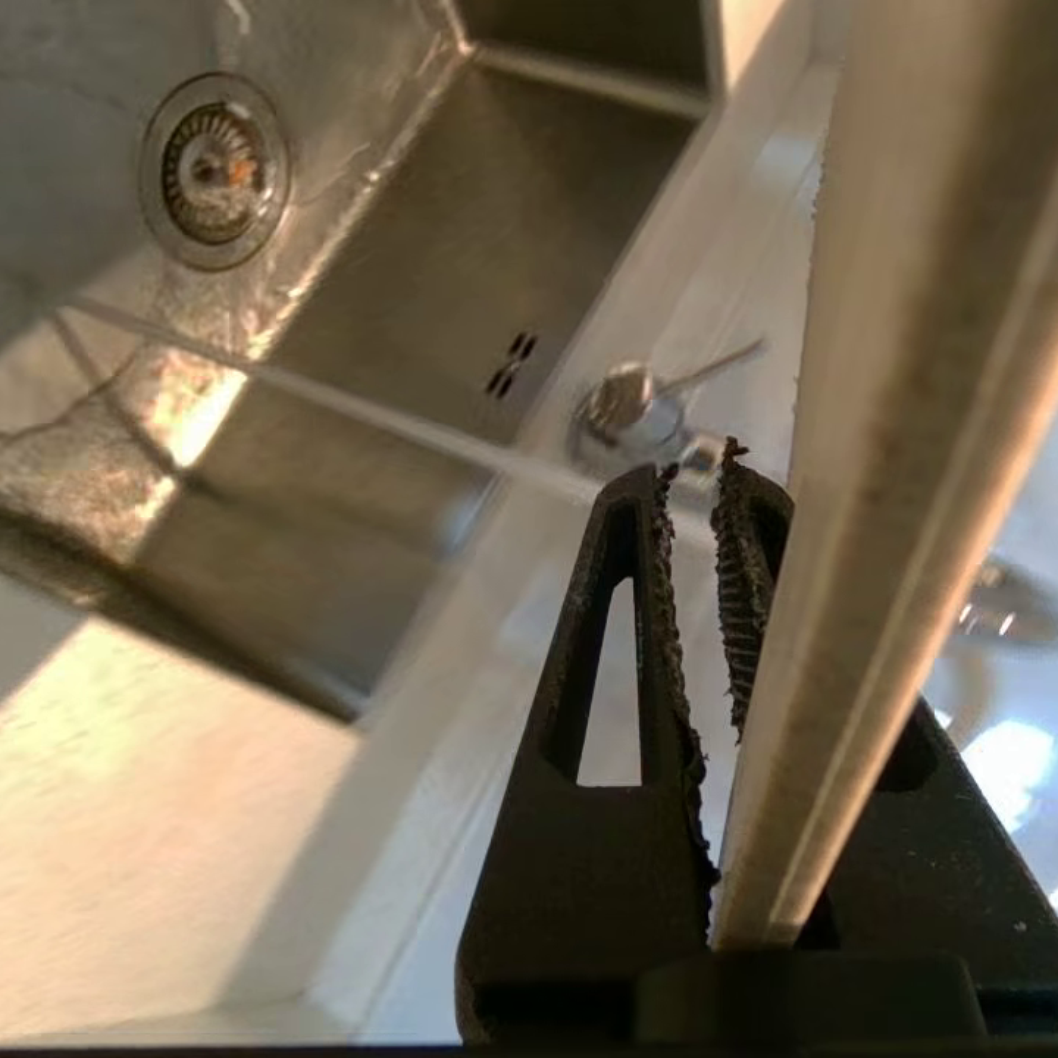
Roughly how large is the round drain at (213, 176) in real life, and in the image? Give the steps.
Physical size ≈ 10.4 cm
Endpoints: (213, 74), (213, 269)
Size in pixels = 269 - 74 = 195 px
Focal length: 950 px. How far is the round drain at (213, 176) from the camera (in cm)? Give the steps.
Depth = focal length × physical size / size in pixels = 950 × 10.4 / 195 = 50.7 cm
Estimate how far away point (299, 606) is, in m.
0.552
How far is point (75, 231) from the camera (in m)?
0.469
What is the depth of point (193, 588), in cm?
56.2
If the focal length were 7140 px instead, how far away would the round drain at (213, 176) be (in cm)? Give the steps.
Depth = focal length × physical size / size in pixels = 7140 × 10.4 / 195 = 380.8 cm
